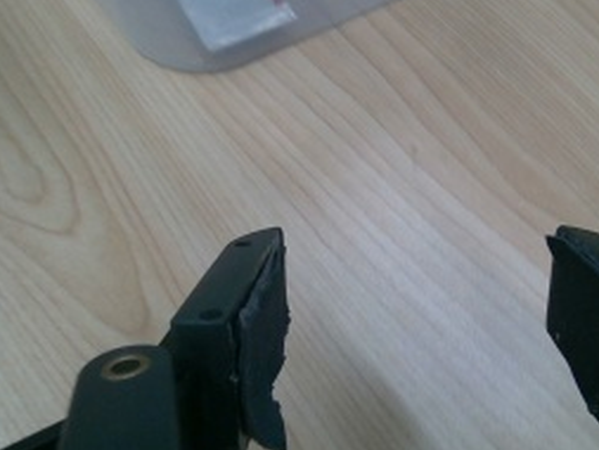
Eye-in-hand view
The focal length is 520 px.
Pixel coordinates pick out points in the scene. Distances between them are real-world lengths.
From point (448, 292) to point (467, 204) it is thirty-three millimetres.
Relative to the camera, point (571, 36) sits at a depth of two hundred eight millimetres.
Point (498, 245) and point (571, 36) sit about one hundred thirteen millimetres from each other.
From the lens, point (467, 204) is about one hundred sixty-seven millimetres away.
